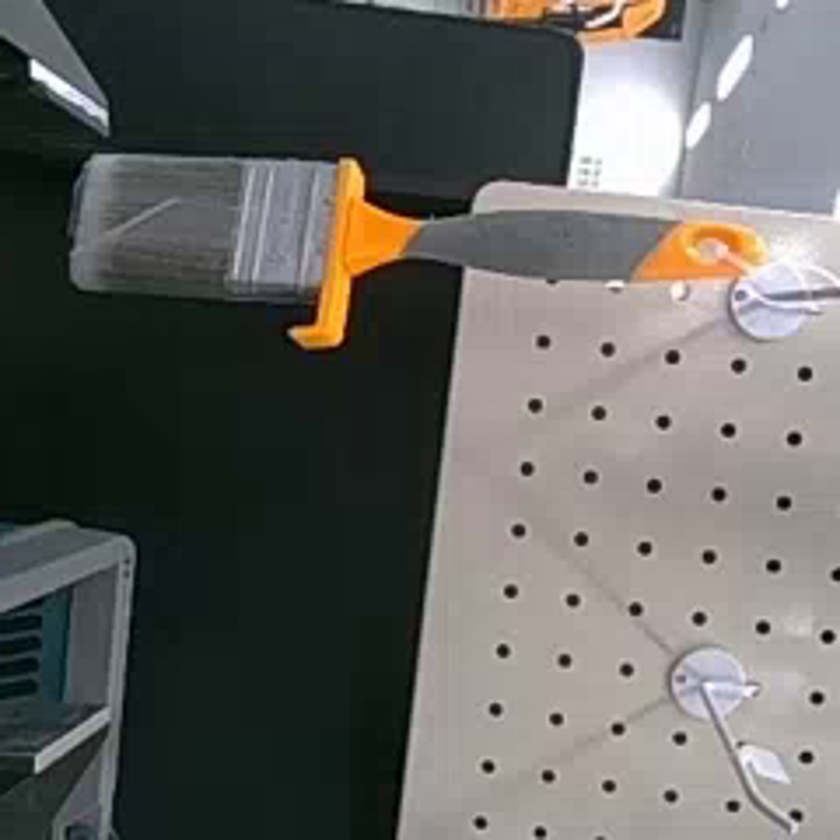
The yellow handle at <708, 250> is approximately 18 mm in width.
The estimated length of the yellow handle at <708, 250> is 36 mm.
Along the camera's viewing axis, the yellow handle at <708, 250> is 247 mm out.
